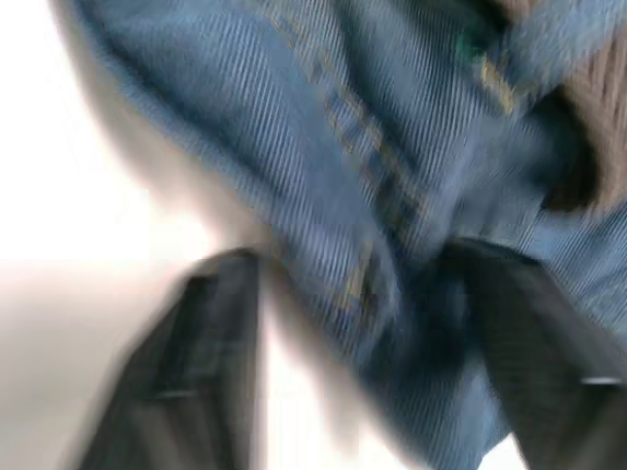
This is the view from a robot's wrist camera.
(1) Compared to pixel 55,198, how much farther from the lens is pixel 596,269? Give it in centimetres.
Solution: 2.2
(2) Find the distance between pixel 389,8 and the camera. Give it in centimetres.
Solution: 9.2
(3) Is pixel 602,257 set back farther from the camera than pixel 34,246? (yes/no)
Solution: Yes.
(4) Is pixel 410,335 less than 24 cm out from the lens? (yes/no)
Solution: Yes.
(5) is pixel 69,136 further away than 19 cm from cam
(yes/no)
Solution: No.
